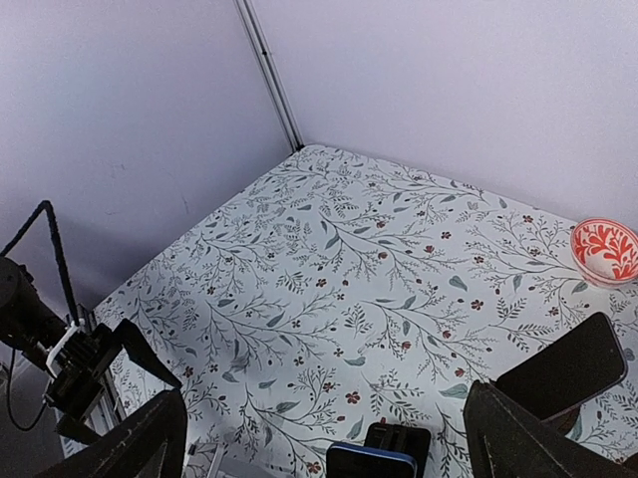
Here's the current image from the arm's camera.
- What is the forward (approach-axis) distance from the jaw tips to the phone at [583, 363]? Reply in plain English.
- The phone at [583, 363] lies ahead of the gripper tips, along the gripper axis, by 8.9cm.
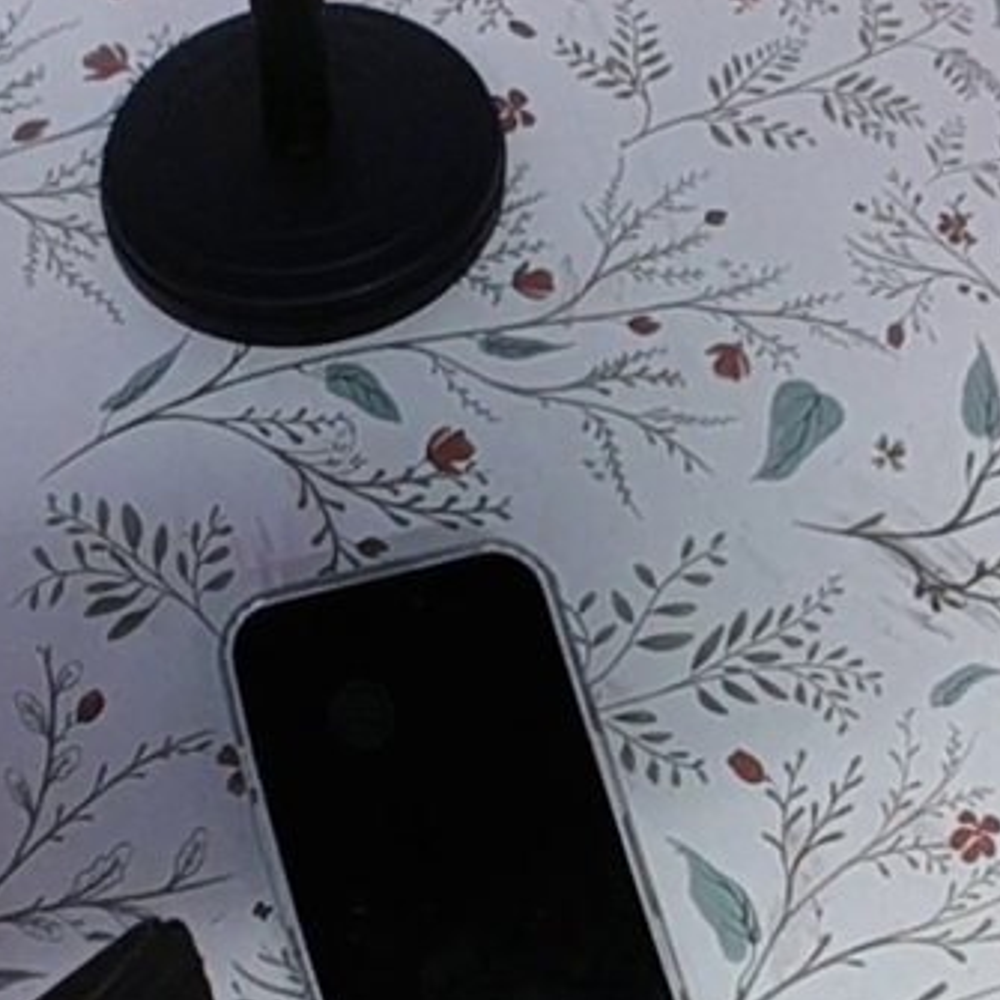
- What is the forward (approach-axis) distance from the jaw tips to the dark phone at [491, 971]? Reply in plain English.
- The dark phone at [491, 971] lies ahead of the gripper tips, along the gripper axis, by 6.6cm.
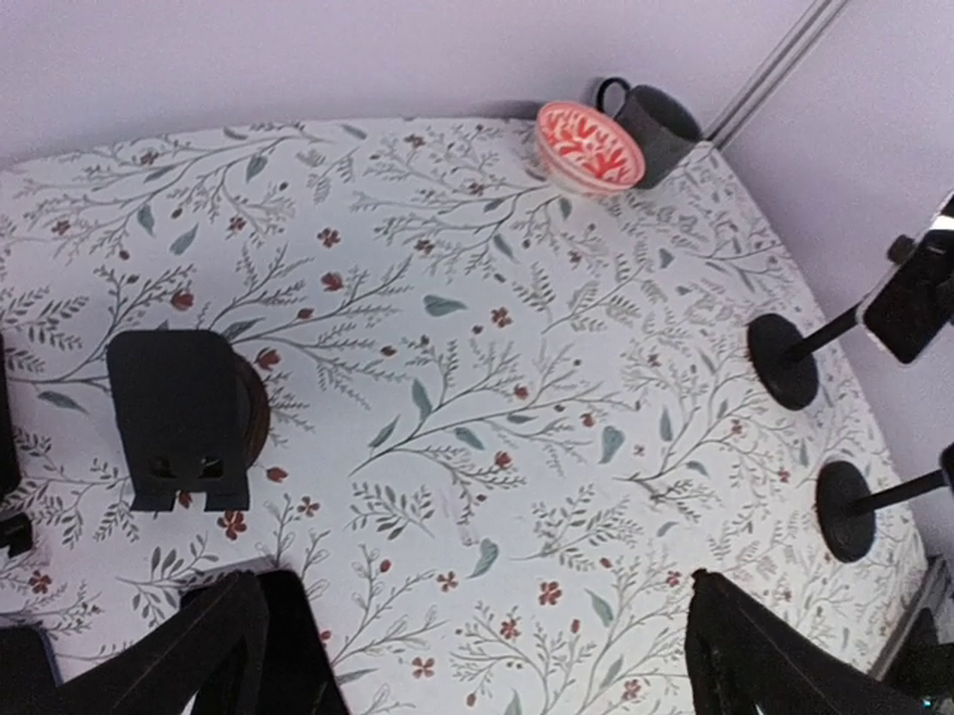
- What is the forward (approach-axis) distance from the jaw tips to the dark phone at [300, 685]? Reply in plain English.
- The dark phone at [300, 685] lies ahead of the gripper tips, along the gripper axis, by 5.8cm.
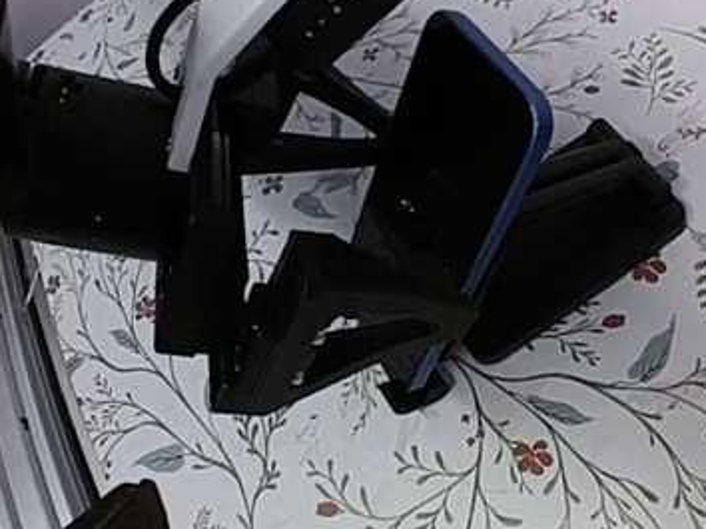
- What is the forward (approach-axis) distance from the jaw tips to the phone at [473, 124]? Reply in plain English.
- The phone at [473, 124] lies ahead of the gripper tips, along the gripper axis, by 14.4cm.
